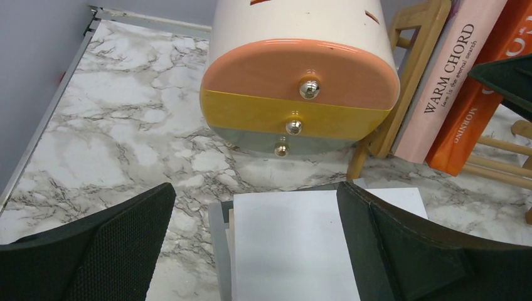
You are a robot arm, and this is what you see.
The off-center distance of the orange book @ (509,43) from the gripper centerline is 25 centimeters right.
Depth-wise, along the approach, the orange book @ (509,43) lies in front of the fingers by 17 centimeters.
